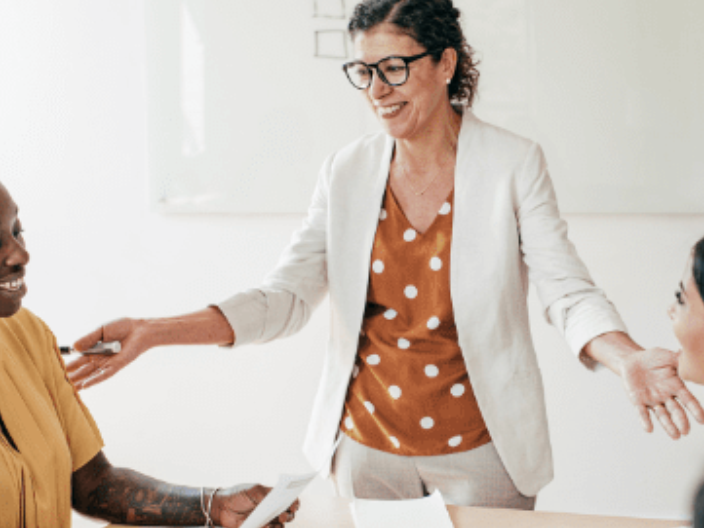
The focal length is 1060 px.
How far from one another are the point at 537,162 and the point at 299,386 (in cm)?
166

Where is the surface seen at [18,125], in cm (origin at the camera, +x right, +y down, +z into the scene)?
(-108, -45, 367)

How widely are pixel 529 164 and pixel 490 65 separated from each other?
50.0 inches

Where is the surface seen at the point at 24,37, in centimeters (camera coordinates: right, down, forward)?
(-105, -73, 364)

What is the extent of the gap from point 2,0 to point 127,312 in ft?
3.54

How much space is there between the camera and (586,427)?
3.48 m

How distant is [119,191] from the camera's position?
365 centimetres

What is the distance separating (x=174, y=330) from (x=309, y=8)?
158 centimetres

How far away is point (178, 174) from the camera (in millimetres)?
3587

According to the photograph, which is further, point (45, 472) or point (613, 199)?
point (613, 199)

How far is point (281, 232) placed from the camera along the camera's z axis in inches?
141

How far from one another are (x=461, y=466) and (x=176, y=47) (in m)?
1.92

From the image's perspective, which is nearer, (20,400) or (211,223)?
(20,400)

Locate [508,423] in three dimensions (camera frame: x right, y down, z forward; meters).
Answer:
(0.32, 0.33, 2.17)

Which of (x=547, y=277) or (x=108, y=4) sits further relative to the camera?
(x=108, y=4)

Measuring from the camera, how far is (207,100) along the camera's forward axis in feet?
11.6

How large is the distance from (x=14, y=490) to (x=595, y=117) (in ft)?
7.34

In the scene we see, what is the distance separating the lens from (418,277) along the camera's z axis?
2.21 m

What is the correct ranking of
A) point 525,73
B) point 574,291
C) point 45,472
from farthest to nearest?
point 525,73 → point 574,291 → point 45,472

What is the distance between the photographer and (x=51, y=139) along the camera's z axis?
12.0 feet

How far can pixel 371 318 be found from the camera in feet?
7.44

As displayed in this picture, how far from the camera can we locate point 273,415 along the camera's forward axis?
3664mm

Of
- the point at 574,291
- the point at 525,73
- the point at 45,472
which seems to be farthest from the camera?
the point at 525,73
